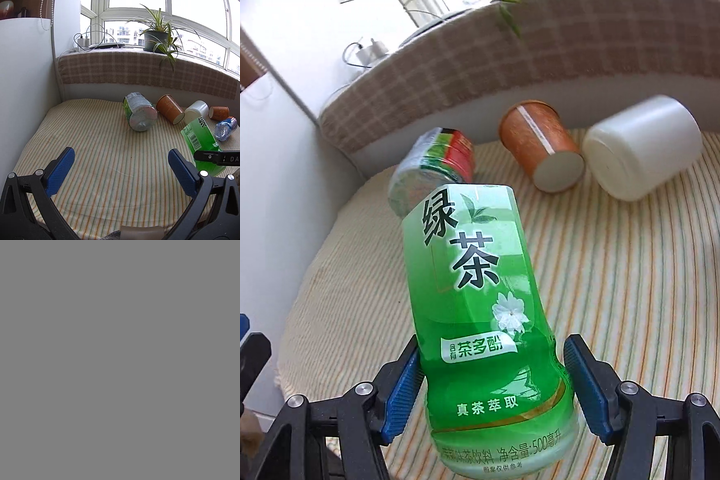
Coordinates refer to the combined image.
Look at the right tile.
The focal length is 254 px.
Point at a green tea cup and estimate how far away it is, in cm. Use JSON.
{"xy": [482, 304], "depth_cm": 8.6}
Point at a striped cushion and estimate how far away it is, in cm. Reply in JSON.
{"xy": [625, 287], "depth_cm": 15.8}
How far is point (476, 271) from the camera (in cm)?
9.0
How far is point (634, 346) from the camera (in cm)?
13.8
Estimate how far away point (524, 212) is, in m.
0.23
